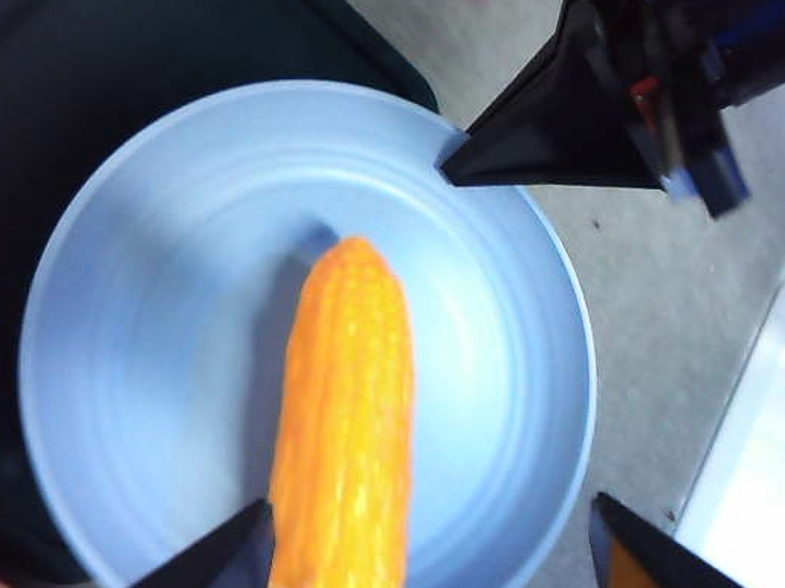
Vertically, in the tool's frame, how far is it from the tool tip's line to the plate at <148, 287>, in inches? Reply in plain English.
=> Jog 0.2 inches up.
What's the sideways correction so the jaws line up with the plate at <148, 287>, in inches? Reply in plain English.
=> My estimate is 4.0 inches to the left.
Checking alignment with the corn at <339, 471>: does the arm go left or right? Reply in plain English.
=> Looks like left.
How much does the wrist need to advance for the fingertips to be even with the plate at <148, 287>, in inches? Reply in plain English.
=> 5.3 inches along the approach axis.
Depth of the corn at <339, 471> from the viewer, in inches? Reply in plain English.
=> It's roughly 8.5 inches from the lens.
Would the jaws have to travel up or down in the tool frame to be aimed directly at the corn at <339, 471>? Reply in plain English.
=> The gripper should go down.
